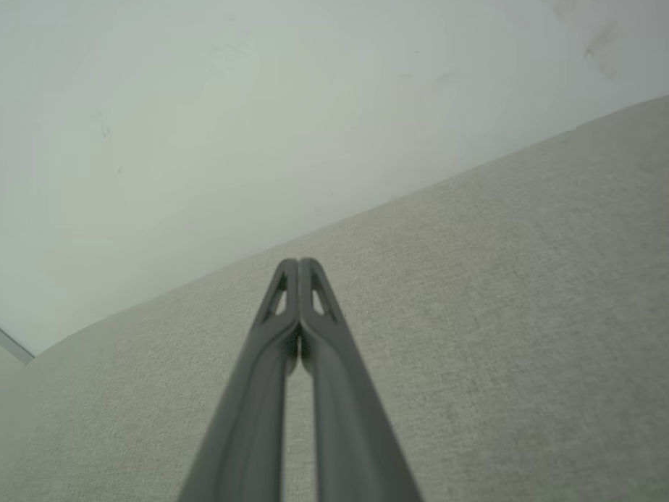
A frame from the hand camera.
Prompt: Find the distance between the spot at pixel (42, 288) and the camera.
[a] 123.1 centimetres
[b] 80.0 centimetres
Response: b

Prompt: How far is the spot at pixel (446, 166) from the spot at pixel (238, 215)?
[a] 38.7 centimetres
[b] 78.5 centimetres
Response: a

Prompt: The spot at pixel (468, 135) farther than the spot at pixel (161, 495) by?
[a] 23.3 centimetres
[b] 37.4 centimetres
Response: b

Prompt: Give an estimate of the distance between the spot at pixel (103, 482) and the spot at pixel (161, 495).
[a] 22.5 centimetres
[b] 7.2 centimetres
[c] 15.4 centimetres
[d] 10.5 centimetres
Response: b

